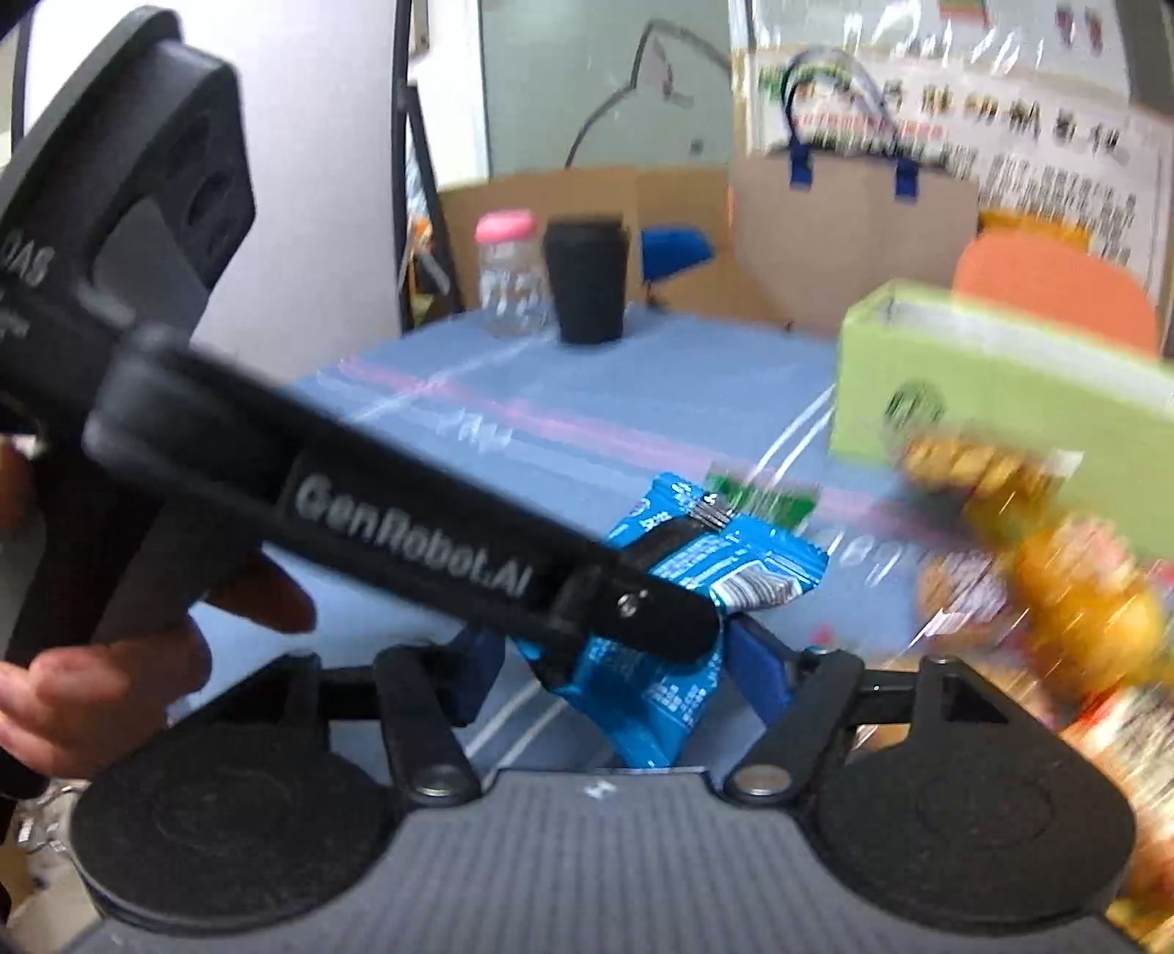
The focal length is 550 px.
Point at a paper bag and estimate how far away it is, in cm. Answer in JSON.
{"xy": [825, 243], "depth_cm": 78.8}
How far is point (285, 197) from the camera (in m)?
0.602
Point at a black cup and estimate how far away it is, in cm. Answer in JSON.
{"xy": [585, 253], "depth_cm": 47.4}
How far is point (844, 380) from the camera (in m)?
0.300
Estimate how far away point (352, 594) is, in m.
0.243
